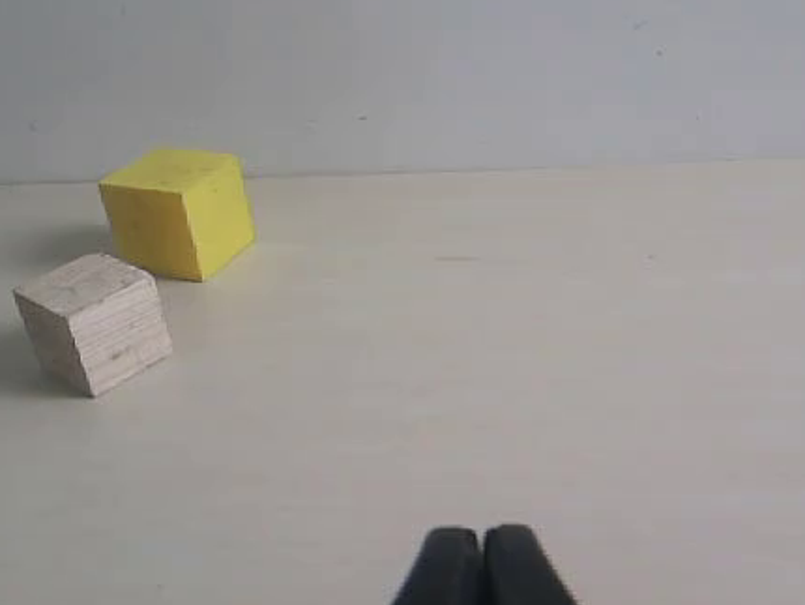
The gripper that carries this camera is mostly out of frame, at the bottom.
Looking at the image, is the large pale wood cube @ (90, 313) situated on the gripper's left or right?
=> left
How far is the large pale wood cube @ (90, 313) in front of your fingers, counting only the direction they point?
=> around 33.2 centimeters
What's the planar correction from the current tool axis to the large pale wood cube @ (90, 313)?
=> left by 18.3 centimeters; down by 7.4 centimeters
